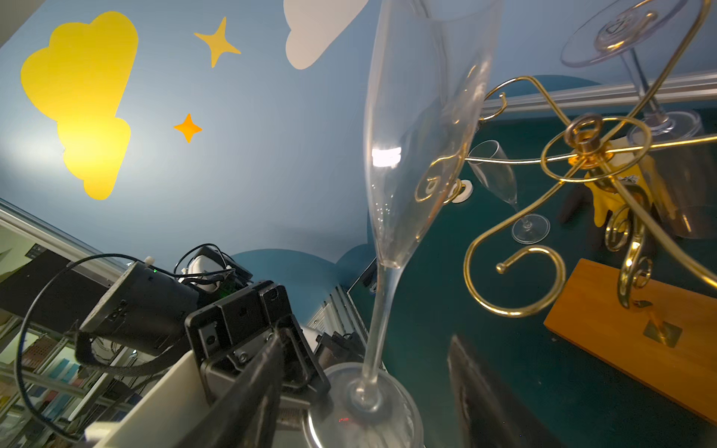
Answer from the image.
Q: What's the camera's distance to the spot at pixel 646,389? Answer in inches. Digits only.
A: 11.7
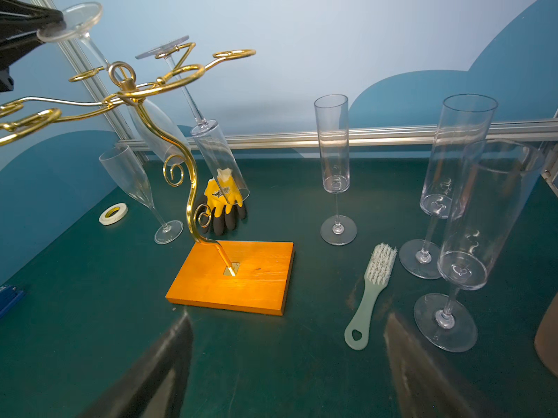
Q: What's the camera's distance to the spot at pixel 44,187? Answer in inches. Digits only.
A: 27.0
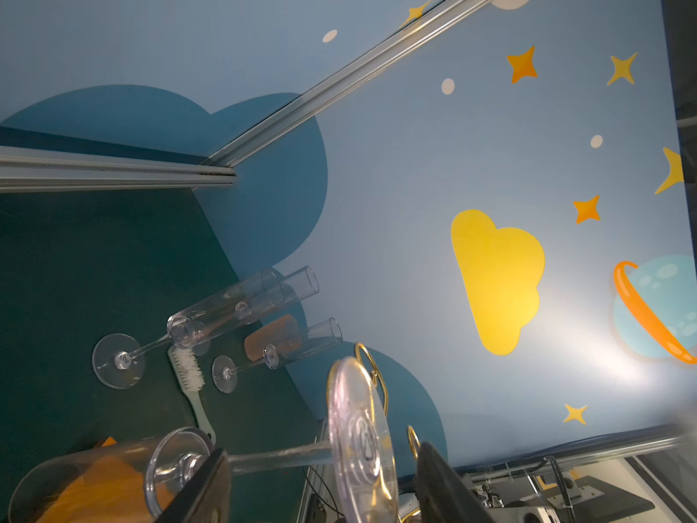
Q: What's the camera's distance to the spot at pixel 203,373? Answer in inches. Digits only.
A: 18.9
